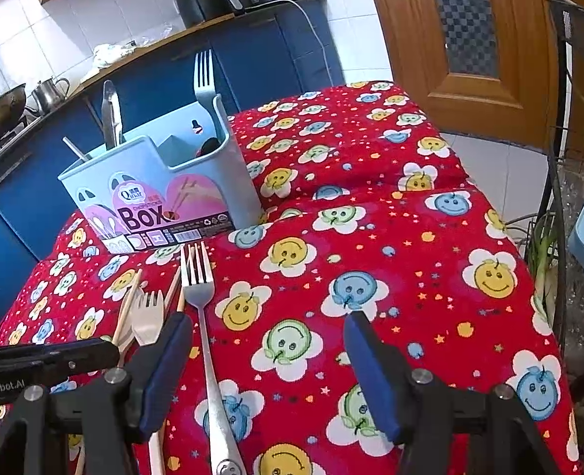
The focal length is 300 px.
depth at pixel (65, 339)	22.1 cm
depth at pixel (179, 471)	11.7 cm
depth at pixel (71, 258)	33.2 cm
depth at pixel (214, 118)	25.7 cm
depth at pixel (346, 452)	11.2 cm
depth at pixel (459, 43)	98.7 cm
